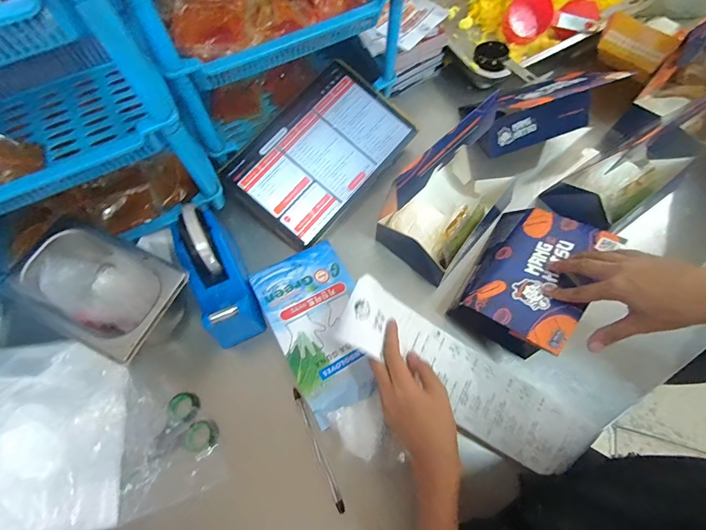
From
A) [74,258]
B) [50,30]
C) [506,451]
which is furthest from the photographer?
[74,258]

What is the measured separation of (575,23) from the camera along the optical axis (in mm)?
602

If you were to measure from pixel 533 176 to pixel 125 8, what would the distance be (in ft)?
1.774

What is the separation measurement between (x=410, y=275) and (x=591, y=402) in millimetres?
259

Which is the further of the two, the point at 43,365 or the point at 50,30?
the point at 43,365

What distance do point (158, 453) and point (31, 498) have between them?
11.7 centimetres

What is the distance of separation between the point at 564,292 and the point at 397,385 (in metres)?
0.207

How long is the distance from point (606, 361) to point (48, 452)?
0.636 meters

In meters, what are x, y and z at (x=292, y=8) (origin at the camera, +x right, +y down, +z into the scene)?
(-0.075, -0.315, 0.460)

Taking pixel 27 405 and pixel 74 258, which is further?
pixel 74 258

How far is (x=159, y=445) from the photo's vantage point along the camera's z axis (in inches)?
16.46

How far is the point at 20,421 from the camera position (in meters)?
0.401

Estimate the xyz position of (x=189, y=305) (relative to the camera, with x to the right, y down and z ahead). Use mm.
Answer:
(-216, 53, 498)

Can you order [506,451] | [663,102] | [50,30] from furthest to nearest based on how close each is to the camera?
[663,102], [506,451], [50,30]

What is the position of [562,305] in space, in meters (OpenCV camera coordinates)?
(0.222, 0.043, 0.399)

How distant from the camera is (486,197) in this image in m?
0.535

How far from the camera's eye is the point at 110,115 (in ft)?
1.433

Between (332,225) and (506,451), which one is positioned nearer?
(506,451)

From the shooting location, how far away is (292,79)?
61.3 cm

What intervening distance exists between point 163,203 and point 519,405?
0.523 meters

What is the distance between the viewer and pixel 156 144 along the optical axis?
0.407m

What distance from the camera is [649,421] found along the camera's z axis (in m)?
1.200

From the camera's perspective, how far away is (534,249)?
45.0 cm
